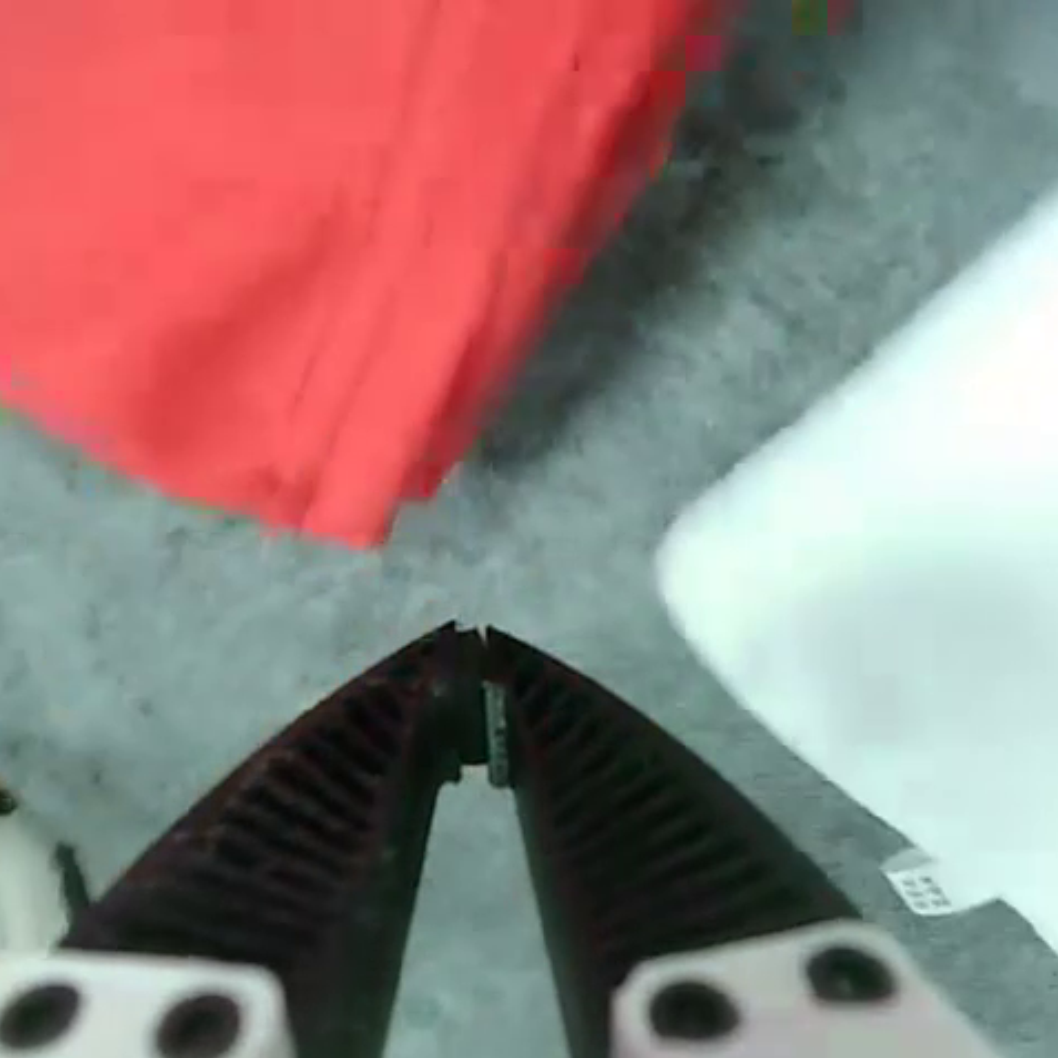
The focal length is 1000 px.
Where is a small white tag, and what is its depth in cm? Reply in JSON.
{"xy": [926, 886], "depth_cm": 18.0}
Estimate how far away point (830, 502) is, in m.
0.121
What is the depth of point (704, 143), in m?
0.126
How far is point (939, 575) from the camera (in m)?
0.123
